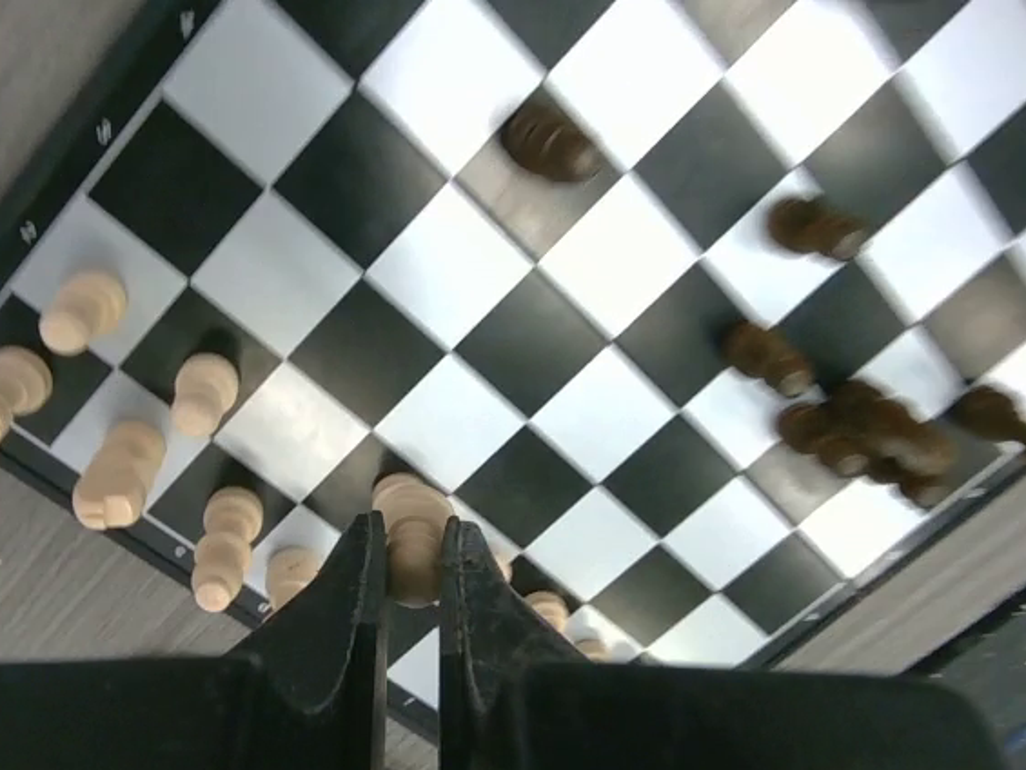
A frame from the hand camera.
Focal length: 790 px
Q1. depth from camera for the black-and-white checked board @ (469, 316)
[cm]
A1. 21.2 cm, roughly.

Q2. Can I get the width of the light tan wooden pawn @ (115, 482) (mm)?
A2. I'd say 16 mm.

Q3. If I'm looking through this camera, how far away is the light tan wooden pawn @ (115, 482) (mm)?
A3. 189 mm from the camera.

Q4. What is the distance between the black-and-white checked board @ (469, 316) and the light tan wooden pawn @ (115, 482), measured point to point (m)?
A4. Straight line: 0.099 m.

